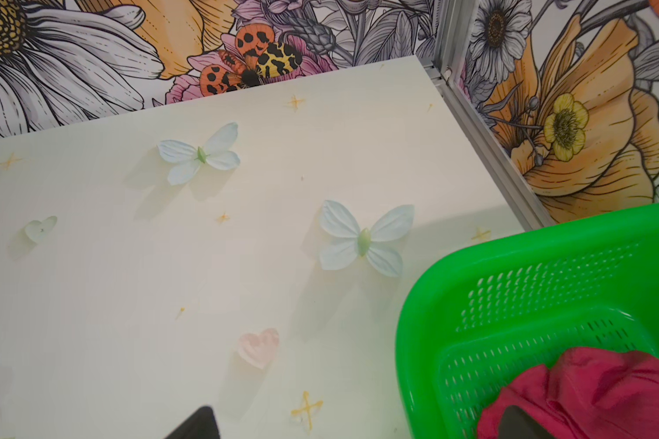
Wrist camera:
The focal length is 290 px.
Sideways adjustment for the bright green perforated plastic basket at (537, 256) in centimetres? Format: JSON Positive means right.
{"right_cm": 11.6}
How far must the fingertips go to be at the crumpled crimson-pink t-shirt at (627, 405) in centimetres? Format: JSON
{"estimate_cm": 21.1}
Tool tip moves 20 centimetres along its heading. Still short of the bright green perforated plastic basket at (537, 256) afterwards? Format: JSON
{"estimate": false}
